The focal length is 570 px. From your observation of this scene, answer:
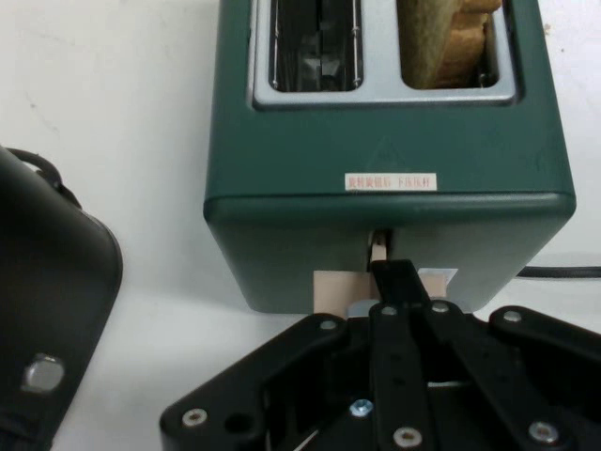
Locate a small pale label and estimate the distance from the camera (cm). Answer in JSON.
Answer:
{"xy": [392, 181], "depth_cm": 18.8}

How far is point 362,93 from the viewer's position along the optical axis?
7.92 inches

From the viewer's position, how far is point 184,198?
366 millimetres

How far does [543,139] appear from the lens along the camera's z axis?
0.193 metres

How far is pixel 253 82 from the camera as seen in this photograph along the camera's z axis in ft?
0.676

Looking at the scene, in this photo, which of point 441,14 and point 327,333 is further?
point 441,14

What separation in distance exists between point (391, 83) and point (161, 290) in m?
0.204

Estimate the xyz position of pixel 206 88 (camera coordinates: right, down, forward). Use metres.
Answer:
(-0.066, -0.095, 0.398)

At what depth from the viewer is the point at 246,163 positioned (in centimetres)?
19.4

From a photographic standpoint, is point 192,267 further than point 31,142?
No

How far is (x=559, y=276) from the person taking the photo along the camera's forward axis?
32.9 cm

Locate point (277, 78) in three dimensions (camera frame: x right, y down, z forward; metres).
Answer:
(-0.009, -0.054, 0.211)

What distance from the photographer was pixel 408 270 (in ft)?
0.601

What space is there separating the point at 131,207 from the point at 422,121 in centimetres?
22.7

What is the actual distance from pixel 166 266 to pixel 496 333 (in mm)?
244

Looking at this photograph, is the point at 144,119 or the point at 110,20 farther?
the point at 110,20

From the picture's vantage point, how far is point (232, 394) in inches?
4.58

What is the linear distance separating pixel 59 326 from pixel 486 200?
8.52 inches
